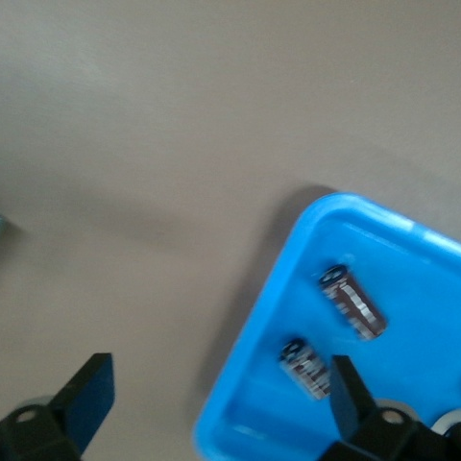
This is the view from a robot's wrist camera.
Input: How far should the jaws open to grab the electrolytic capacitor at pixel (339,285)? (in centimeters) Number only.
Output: 2.4
